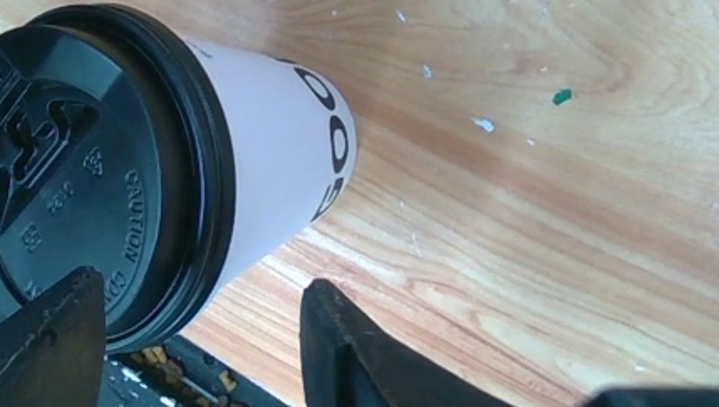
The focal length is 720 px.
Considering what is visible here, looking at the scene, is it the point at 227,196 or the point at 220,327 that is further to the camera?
the point at 220,327

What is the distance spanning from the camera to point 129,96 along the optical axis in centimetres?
15.2

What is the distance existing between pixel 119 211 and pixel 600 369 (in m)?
0.169

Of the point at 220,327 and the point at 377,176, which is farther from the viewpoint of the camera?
the point at 220,327

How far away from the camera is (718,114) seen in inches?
8.92

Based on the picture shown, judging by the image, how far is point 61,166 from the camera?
0.165 metres

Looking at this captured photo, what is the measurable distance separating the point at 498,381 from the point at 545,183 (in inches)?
2.83

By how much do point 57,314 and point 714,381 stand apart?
20.5 centimetres

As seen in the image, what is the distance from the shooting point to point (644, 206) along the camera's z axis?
0.238 metres

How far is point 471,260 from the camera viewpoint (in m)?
0.260

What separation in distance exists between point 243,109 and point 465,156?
0.101 meters

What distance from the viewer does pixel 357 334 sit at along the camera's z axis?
107mm

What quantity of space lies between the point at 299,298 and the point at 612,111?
0.431 ft

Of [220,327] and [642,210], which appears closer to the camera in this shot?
[642,210]

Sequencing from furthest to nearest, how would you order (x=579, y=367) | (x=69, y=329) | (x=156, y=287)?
(x=579, y=367) > (x=156, y=287) > (x=69, y=329)

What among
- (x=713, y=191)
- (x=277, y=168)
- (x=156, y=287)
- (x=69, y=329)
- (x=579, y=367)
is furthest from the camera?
(x=579, y=367)

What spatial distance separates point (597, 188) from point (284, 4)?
0.126m

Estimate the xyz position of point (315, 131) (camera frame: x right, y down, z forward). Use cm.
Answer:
(-1.4, -2.2, 22.4)

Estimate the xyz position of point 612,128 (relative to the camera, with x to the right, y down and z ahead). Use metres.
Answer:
(0.076, -0.023, 0.237)

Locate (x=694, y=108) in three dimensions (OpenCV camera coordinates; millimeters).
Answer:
(95, -28, 228)

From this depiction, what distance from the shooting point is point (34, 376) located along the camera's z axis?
92 millimetres

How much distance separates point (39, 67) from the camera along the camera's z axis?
16.0 centimetres

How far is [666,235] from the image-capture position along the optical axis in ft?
0.778
